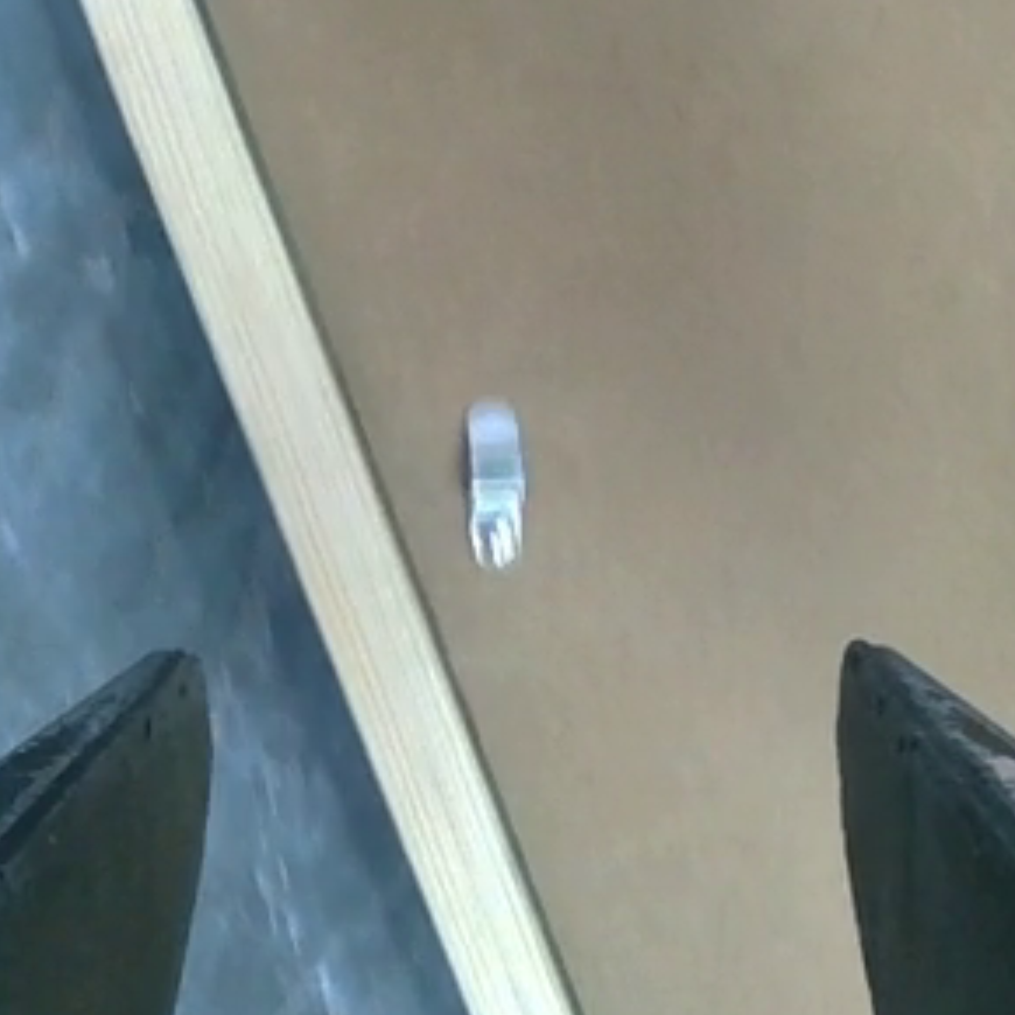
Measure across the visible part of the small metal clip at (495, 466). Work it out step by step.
Real span: about 2.5 cm
Endpoints: (495, 400), (495, 568)
Span in pixels = 568 - 400 = 168 px
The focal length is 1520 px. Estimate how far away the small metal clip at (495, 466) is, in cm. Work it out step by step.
Distance from the camera = focal length * real span / span in pixels = 1520 * 2.5 / 168 = 22.6 cm
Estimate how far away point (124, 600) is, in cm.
22.8
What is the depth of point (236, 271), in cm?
21.9
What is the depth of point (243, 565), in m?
0.231
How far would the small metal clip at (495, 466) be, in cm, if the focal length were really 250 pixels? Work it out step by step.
Distance from the camera = focal length * real span / span in pixels = 250 * 2.5 / 168 = 3.7 cm
